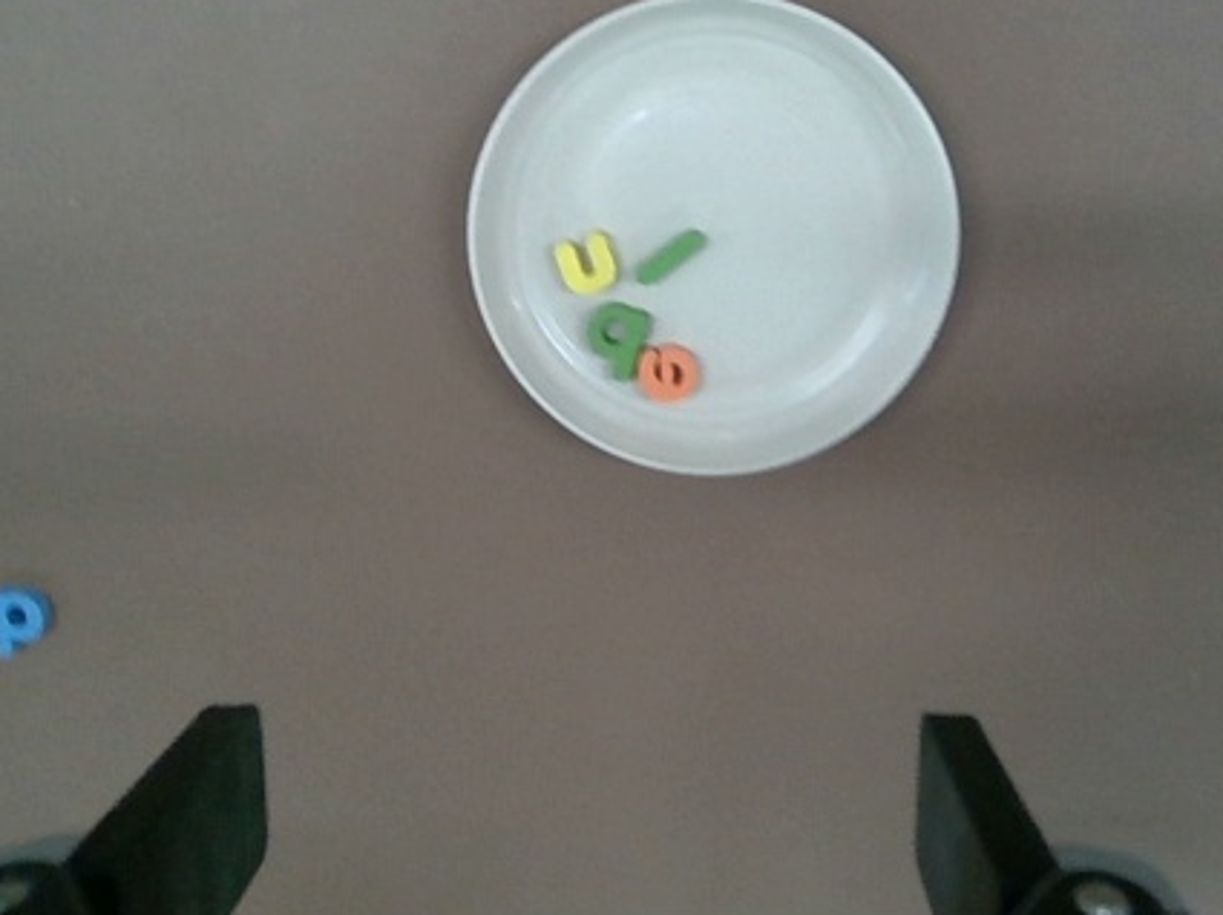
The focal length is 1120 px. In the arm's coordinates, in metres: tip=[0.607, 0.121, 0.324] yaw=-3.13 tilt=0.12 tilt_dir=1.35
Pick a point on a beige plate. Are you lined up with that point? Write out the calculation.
Beige plate: pixel (812, 128)
Going straight down, the gripper lands at: (662, 300)
Error right in the picture ≈ 0.063 m
Error up in the picture ≈ 0.072 m
Picture right, in the arm's axes = (cos(yaw), sin(yaw)) = (cos(-3.13), sin(-3.13)) = (-1.000, -0.012)
Picture up, in the arm's axes = (-sin(yaw), cos(yaw)) = (0.012, -1.000)
Move = error right * picture right + error up * picture up = 0.063 * (-1.000, -0.012) + 0.072 * (0.012, -1.000) = (-0.062, -0.073) m
Goal = tip + move = (0.607, 0.121) + (-0.062, -0.073) = (0.545, 0.048) m
Length of the move = sqrt((-0.062)^2 + (-0.073)^2) = 0.096 m
Lined up (within 0.02 m)? 0.096 >= 0.02, so no
